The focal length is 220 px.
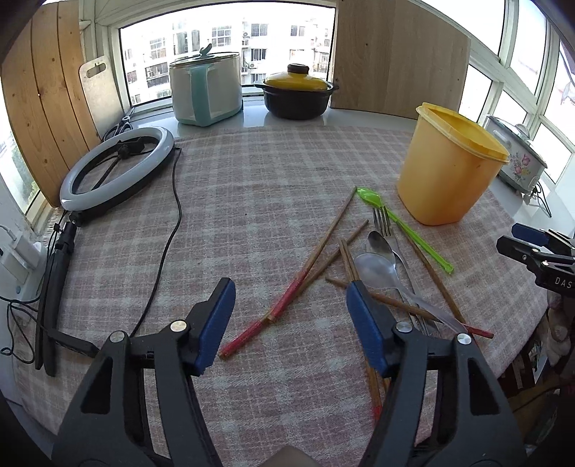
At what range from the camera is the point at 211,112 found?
0.391m

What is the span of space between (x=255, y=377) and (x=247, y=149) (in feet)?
1.084

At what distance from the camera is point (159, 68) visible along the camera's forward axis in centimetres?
48.6

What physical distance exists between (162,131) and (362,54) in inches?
20.80

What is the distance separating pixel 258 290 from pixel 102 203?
0.833ft

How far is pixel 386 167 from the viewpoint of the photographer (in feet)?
1.164

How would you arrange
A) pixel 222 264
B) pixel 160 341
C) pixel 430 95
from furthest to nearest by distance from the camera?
pixel 430 95 > pixel 222 264 > pixel 160 341

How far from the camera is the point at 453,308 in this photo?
188 mm

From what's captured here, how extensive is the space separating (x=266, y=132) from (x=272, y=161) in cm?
10.8

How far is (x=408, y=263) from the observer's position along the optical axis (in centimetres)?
22.9

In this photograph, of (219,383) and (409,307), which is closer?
(219,383)

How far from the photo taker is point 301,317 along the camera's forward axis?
0.187 meters

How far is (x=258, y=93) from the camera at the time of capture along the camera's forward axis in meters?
0.559

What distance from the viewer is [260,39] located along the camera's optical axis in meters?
0.465

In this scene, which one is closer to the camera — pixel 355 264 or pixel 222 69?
pixel 355 264

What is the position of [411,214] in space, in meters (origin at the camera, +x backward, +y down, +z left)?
(-0.282, -0.018, -0.175)

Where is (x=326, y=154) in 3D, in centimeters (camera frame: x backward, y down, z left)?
(-36.2, -12.4, -6.5)
